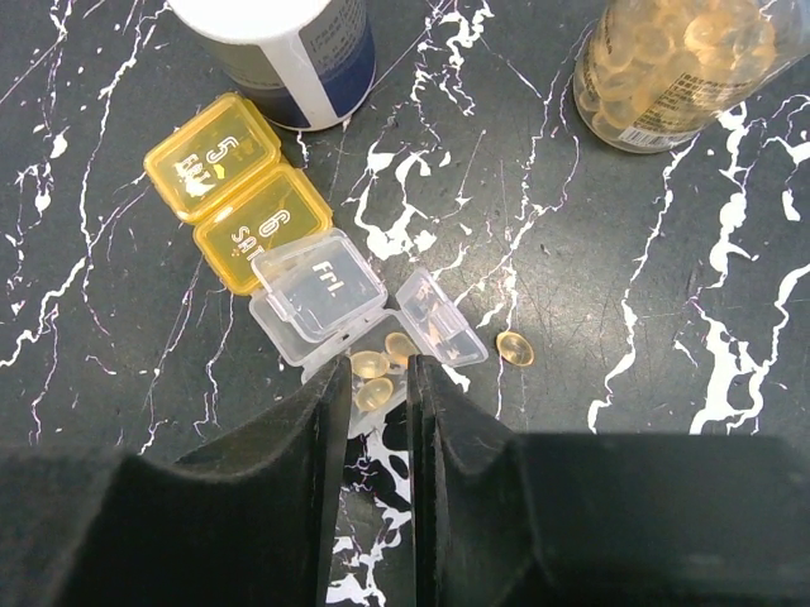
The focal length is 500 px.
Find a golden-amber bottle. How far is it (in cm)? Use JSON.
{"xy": [677, 63], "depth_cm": 12.4}
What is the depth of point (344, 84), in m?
0.160
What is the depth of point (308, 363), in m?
0.167
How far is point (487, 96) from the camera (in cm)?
18.1
